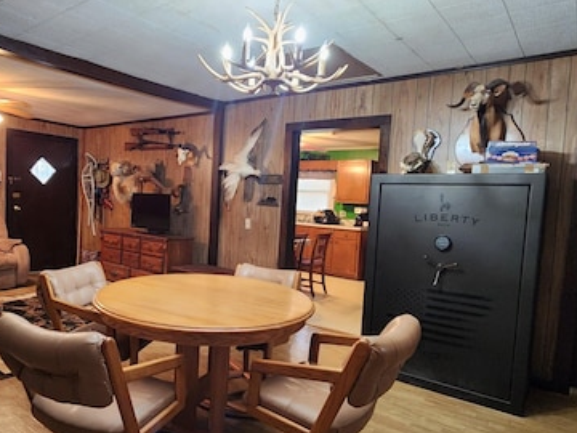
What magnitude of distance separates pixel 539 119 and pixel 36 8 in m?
3.37

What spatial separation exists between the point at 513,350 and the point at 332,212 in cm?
483

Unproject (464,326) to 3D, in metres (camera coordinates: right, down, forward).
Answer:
(1.11, 0.71, 2.93)

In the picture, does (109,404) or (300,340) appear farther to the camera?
(300,340)

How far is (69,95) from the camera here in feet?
14.4

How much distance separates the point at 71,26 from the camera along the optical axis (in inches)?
106

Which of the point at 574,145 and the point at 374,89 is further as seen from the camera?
the point at 374,89

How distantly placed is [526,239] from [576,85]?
3.89ft

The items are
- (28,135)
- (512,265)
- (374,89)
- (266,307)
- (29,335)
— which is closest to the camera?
(29,335)

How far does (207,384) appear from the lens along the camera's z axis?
2258 millimetres

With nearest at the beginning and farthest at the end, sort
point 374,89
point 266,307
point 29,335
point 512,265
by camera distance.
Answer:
point 29,335 < point 266,307 < point 512,265 < point 374,89

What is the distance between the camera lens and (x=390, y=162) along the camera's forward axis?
12.5 ft

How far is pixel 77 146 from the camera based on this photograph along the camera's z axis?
20.9ft

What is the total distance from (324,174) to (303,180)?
0.50 meters

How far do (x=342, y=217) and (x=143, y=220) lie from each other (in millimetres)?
3982

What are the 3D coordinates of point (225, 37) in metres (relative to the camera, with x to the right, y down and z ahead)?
(-0.44, -1.20, 2.90)

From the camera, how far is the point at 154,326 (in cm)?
166

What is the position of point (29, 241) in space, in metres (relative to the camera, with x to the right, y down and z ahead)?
(-3.81, 0.36, 5.84)

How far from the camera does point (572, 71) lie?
10.4 feet

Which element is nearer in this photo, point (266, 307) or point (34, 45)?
point (266, 307)

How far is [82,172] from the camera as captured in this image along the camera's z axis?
6.36 meters

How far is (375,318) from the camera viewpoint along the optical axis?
323 centimetres

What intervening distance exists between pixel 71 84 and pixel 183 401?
3.45 meters
